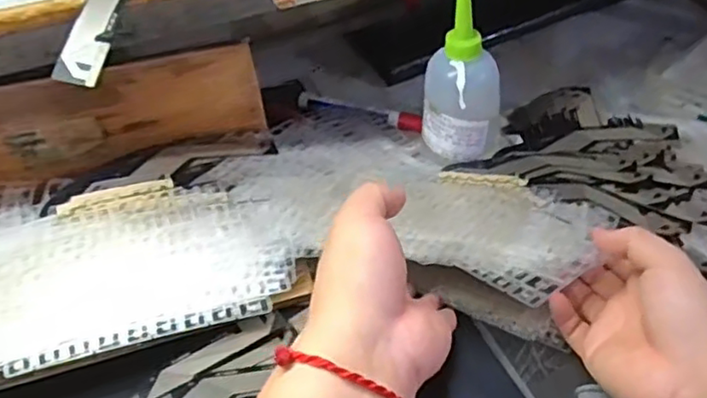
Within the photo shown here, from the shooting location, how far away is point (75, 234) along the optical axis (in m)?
0.447

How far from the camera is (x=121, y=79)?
494 mm

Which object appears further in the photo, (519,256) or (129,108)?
(129,108)

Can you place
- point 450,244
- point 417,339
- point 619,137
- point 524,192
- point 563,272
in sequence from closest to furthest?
point 417,339
point 563,272
point 450,244
point 524,192
point 619,137

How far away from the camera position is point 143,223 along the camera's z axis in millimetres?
452

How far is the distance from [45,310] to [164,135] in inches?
6.48

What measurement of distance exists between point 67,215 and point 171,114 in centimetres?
11.0

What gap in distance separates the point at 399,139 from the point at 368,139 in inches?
1.06

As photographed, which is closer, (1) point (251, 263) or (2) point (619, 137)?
(1) point (251, 263)

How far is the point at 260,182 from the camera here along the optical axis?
1.610ft

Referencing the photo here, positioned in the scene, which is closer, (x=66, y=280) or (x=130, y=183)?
(x=66, y=280)

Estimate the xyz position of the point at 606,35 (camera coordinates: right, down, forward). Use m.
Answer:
(0.278, -0.179, 0.695)

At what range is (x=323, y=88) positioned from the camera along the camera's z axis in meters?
0.670

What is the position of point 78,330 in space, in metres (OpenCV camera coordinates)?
(-0.163, 0.079, 0.414)

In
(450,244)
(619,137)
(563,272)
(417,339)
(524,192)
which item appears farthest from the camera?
(619,137)

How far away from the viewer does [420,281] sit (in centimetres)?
46.3

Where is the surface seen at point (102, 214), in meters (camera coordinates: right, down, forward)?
(-0.164, 0.011, 0.456)

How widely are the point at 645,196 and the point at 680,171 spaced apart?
0.132 feet

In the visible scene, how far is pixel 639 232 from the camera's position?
1.222 ft

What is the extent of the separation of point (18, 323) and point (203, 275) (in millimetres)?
109

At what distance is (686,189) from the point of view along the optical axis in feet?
1.465

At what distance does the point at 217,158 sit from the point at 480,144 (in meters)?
0.203

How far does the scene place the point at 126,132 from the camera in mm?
522
